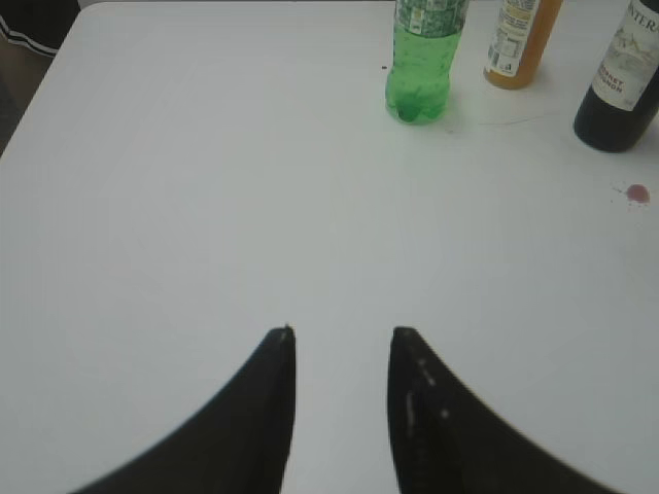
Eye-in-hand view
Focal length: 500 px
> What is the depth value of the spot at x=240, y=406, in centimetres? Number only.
8
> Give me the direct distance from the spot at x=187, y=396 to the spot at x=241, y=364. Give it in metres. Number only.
0.03
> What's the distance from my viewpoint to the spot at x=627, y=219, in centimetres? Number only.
40
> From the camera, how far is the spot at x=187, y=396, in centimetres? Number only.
29
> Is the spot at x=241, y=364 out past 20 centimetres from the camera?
Yes
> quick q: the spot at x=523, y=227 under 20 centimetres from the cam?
No
